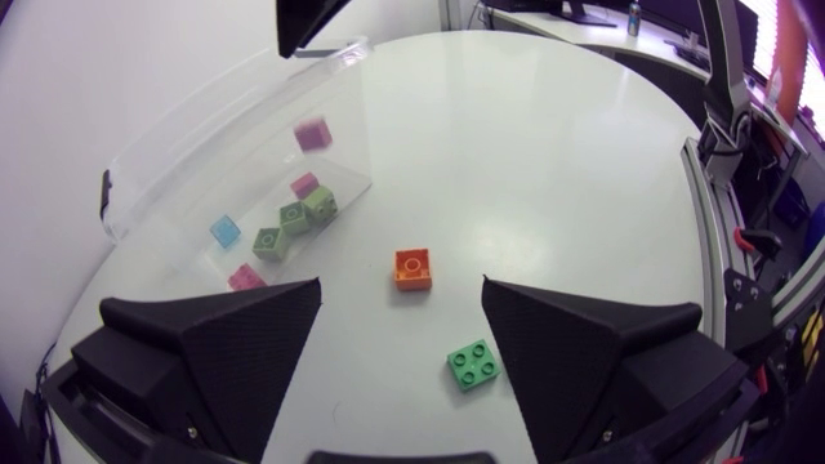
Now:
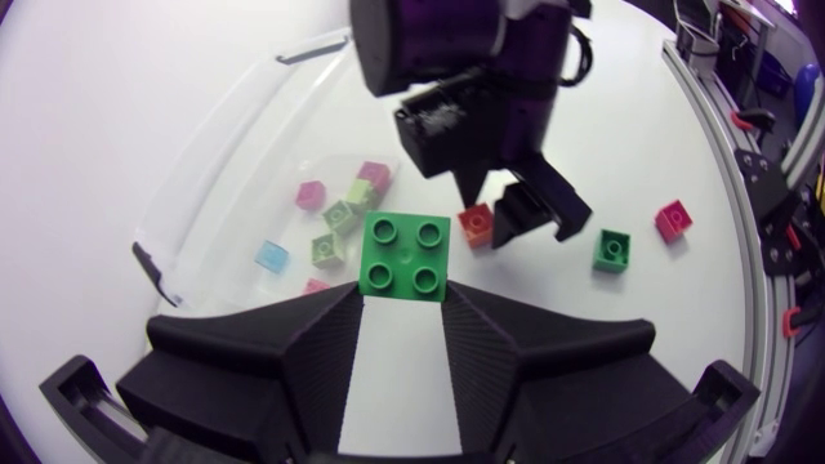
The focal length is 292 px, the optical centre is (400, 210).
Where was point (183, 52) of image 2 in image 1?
[225, 15]
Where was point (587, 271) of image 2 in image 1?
hidden
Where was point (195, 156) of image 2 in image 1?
[186, 114]
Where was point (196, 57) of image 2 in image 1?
[235, 24]
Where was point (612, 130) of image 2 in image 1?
[598, 216]
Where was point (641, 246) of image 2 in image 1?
hidden
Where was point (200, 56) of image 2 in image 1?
[239, 24]
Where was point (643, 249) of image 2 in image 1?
hidden
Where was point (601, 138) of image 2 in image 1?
[582, 221]
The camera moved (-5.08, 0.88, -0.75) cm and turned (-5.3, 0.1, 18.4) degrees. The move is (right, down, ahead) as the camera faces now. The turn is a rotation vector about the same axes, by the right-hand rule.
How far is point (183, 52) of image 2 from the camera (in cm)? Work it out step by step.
In image 1: (225, 15)
Lens distortion: too large to triangulate
Depth by eye ≈ 42.5 cm
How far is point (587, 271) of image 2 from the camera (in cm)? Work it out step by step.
In image 1: hidden, so can't triangulate
Depth by eye ≈ 22.3 cm
